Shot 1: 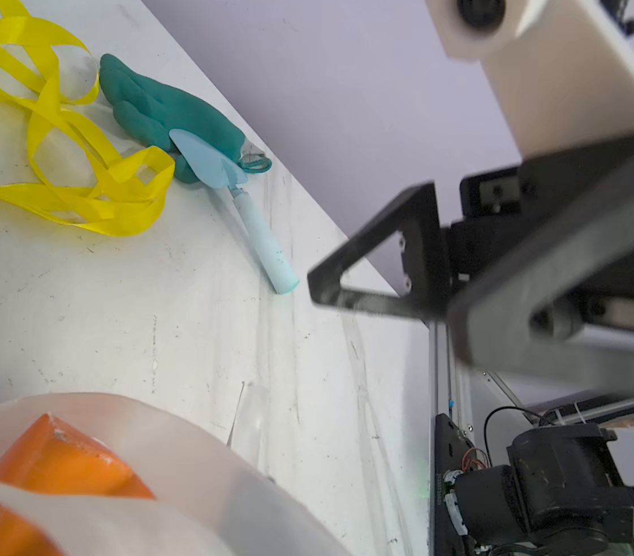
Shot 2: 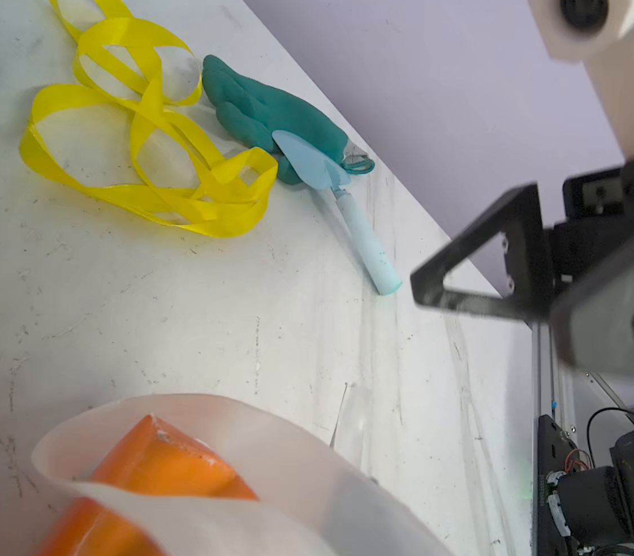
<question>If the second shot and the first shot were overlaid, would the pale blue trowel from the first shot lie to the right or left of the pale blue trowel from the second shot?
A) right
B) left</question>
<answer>B)</answer>
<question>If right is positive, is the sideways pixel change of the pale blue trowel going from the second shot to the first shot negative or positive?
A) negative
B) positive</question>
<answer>A)</answer>
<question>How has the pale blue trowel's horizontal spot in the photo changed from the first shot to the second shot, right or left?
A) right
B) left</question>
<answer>A)</answer>
